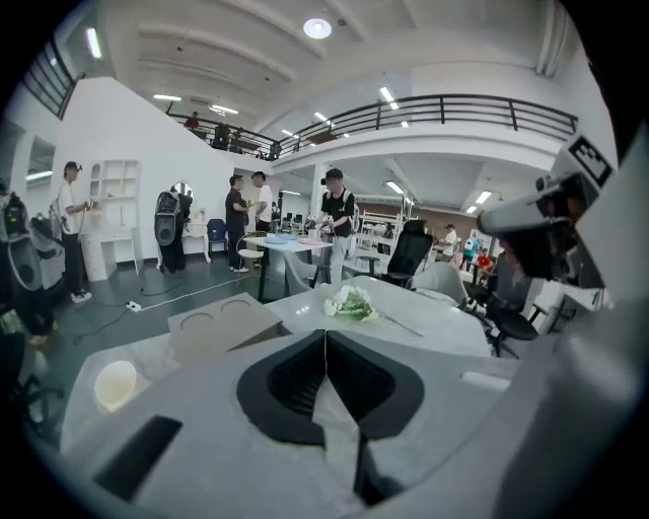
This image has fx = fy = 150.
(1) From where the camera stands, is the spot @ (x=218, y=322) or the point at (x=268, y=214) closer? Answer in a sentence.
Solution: Weighing the spot @ (x=218, y=322) against the point at (x=268, y=214) for camera distance, the nearer is the spot @ (x=218, y=322).
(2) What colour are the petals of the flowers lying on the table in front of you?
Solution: The petals are white.
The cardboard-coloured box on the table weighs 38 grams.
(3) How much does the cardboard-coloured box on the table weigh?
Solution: 38 grams
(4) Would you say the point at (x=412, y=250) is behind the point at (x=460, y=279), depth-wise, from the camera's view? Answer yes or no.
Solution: yes
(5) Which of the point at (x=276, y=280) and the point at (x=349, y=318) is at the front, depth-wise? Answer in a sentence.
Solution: In the depth comparison of the point at (x=276, y=280) and the point at (x=349, y=318), the closer one is the point at (x=349, y=318).
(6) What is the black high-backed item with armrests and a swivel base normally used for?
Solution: Sitting on
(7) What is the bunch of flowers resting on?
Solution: A table
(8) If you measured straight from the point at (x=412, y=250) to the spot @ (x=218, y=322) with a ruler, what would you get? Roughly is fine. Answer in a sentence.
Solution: In the real scene, the point at (x=412, y=250) and the spot @ (x=218, y=322) are separated by 6 ft, point to point.
